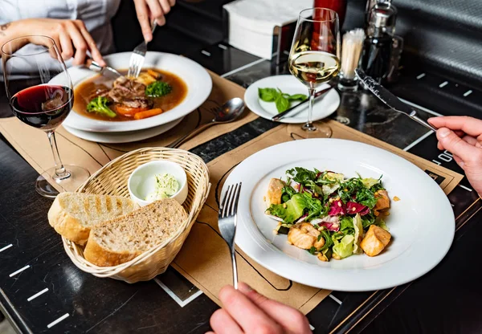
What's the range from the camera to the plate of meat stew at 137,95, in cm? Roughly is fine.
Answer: Roughly 115 centimeters.
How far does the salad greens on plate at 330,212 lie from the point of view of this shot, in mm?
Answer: Roughly 878 millimeters.
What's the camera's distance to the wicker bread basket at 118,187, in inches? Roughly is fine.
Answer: Roughly 37 inches.
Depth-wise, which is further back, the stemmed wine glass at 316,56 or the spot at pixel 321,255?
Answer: The stemmed wine glass at 316,56.
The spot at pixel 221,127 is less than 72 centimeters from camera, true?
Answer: No.
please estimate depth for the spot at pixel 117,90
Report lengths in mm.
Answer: Roughly 1152 millimeters.
